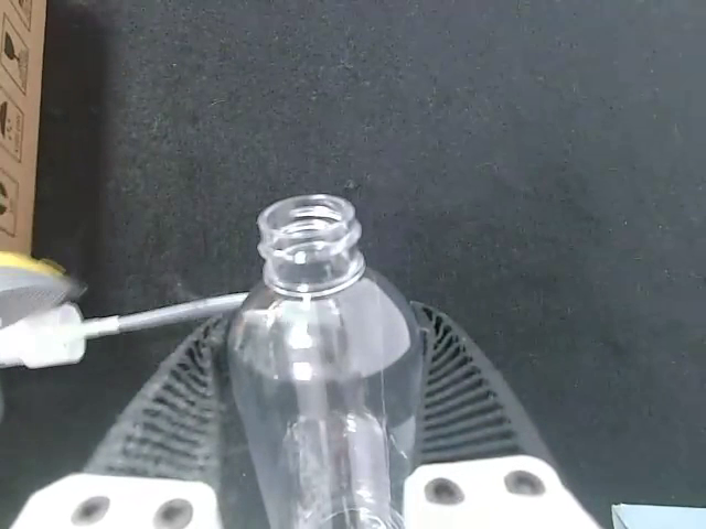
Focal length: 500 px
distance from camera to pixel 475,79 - 25.8 centimeters
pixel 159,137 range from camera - 23.4 centimeters
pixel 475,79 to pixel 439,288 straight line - 11.2 centimeters
